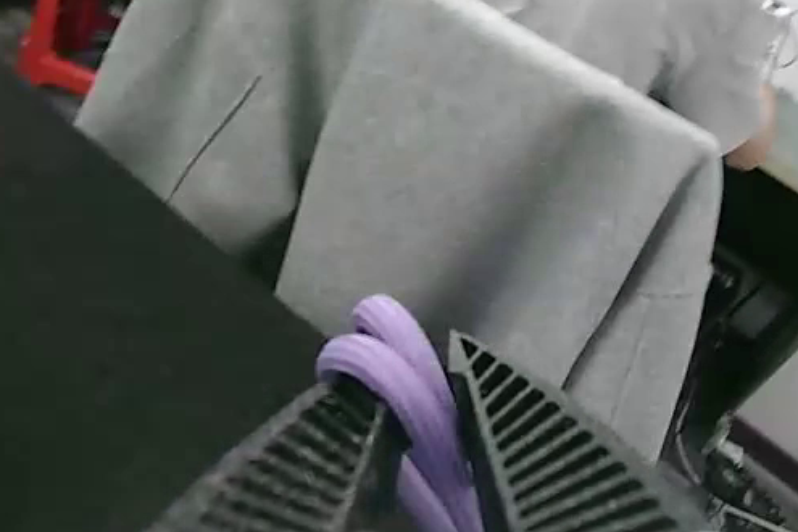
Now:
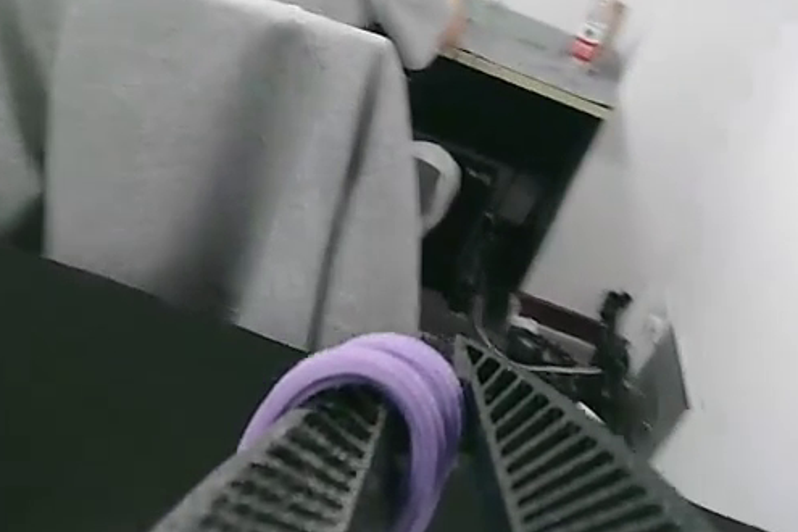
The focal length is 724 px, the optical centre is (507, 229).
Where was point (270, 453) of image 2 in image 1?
on the gripper
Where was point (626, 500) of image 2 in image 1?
on the gripper
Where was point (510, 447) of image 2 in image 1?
on the gripper
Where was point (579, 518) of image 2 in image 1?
on the gripper
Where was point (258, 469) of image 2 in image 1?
on the gripper
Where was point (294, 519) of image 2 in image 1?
on the gripper
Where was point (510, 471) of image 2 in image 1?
on the gripper
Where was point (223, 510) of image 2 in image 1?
on the gripper
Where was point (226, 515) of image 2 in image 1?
on the gripper
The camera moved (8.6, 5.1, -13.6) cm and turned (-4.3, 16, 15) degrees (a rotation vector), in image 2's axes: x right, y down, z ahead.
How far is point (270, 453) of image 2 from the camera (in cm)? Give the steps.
Same point in image 1: it moves with the camera, so can't triangulate
Estimated depth ≈ 9.6 cm
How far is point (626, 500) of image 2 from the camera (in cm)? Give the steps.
Same point in image 1: it moves with the camera, so can't triangulate
Estimated depth ≈ 9.1 cm
